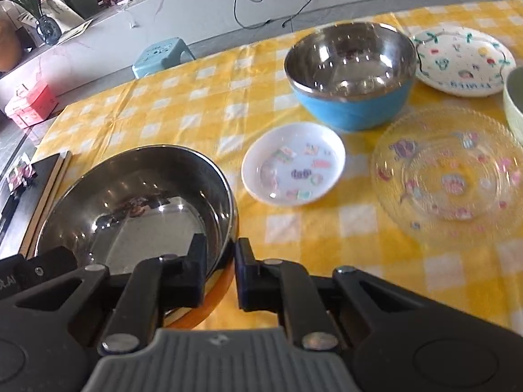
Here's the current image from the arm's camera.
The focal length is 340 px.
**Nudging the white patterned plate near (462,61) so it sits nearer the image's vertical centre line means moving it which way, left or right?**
left

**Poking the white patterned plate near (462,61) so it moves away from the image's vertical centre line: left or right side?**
left

